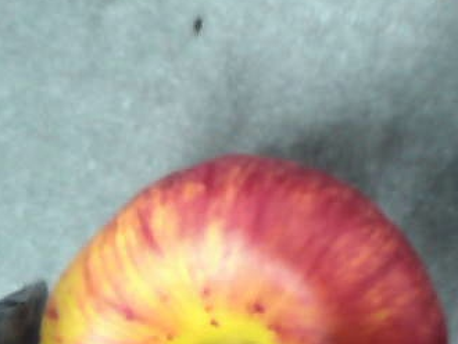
Estimate how far the apple at x=239, y=333 sits to the left or right of the gripper tips. -> Left: 0.2 in
